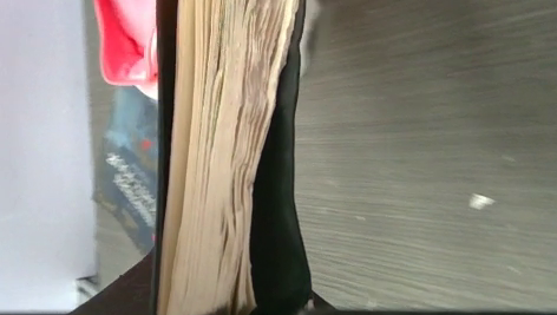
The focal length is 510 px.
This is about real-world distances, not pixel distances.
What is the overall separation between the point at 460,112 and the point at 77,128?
659 millimetres

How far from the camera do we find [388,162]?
12.71 inches

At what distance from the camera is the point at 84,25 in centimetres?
73.5

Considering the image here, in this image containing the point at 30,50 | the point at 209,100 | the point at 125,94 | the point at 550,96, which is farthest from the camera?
the point at 30,50

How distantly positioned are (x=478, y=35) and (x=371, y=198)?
0.12 meters

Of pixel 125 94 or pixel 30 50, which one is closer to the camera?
pixel 125 94

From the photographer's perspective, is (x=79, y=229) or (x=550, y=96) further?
(x=79, y=229)

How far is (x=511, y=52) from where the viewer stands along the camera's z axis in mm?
264

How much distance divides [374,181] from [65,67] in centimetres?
61.2

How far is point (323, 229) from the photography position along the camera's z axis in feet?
1.21

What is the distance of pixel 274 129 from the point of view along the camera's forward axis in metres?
0.09

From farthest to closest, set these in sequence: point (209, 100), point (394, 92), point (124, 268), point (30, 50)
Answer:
point (30, 50) → point (124, 268) → point (394, 92) → point (209, 100)

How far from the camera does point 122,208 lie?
0.59 meters

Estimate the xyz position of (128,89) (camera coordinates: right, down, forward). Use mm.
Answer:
(-166, -76, 549)

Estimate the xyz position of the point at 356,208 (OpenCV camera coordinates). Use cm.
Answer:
(5.1, 3.4, 34.5)

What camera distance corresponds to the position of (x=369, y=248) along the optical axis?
339mm

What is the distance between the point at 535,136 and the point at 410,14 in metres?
0.10

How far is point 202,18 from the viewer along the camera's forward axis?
3.09 inches

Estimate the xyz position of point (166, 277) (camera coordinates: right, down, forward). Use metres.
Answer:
(-0.018, 0.019, 0.079)

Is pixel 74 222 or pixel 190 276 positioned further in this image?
pixel 74 222

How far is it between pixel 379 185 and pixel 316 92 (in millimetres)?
82

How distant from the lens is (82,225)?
2.647ft
